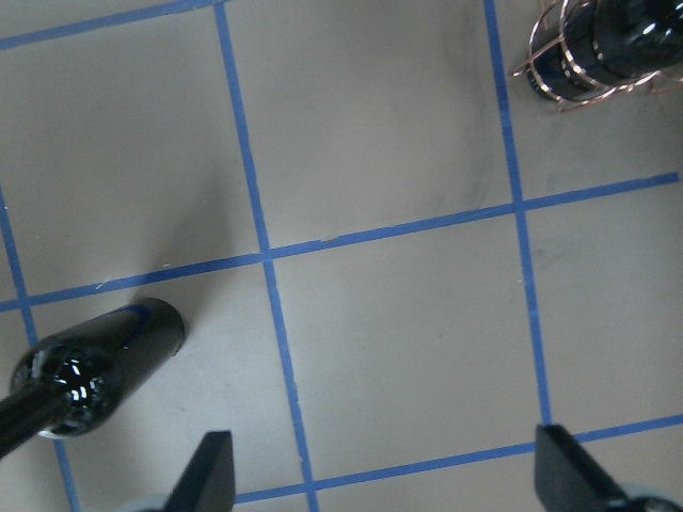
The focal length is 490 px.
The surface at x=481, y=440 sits 0.492m from the camera.
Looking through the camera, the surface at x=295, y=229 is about 0.469m away.
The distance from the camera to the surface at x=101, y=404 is 0.321m.
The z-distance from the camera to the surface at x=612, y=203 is 0.466m.
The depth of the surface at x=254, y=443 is 0.492m.
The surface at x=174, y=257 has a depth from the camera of 0.472m.
